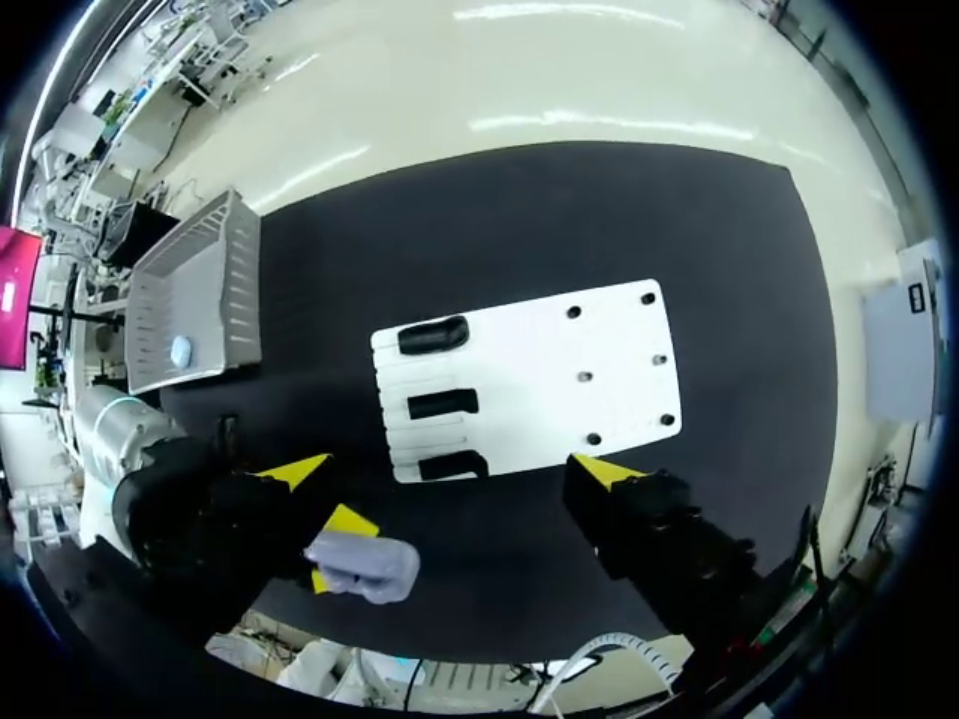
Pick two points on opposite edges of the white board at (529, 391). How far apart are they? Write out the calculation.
True size ~ 15.6 cm
Endpoints: (513, 304), (543, 467)
Apparent size = sqrt((543 - 513)**2 + (467 - 304)**2) = 166 px
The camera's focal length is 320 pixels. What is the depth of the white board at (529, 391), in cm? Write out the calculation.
Depth = focal length * true size / apparent size = 320 * 15.6 / 166 = 30.1 cm
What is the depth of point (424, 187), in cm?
32.1
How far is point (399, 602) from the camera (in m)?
0.29
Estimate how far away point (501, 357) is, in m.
0.29
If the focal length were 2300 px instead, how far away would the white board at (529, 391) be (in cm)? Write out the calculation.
Depth = focal length * true size / apparent size = 2300 * 15.6 / 166 = 216.1 cm
